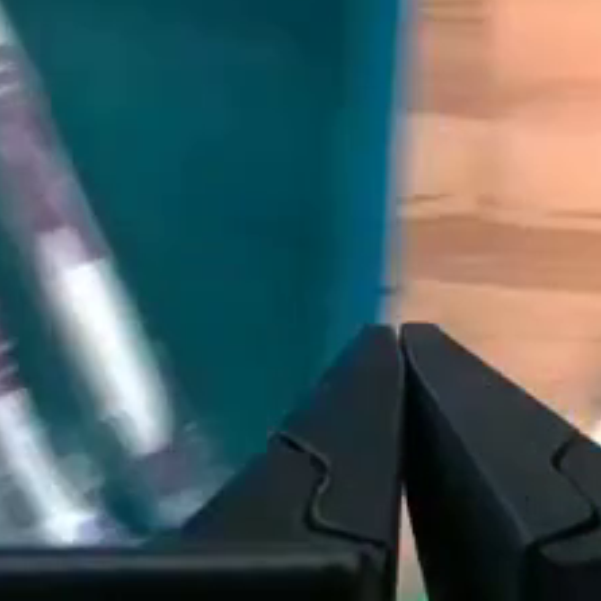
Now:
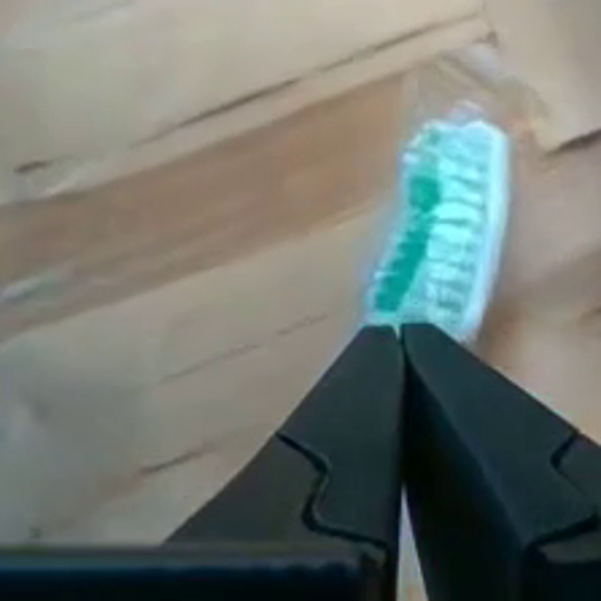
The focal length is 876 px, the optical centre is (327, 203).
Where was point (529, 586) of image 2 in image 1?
on the gripper
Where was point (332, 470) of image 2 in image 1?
on the gripper
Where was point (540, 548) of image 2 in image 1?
on the gripper
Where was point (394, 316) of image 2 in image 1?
out of view
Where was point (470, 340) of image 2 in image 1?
out of view
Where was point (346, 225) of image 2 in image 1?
out of view
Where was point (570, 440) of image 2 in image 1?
on the gripper
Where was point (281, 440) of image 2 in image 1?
on the gripper
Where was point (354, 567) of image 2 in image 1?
on the gripper
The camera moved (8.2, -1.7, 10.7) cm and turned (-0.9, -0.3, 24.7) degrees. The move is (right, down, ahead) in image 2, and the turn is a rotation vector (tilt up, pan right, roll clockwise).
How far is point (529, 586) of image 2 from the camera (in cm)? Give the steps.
Same point in image 1: it moves with the camera, so can't triangulate
Depth ≈ 5.8 cm
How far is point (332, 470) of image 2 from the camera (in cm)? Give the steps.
Same point in image 1: it moves with the camera, so can't triangulate
Depth ≈ 6.7 cm
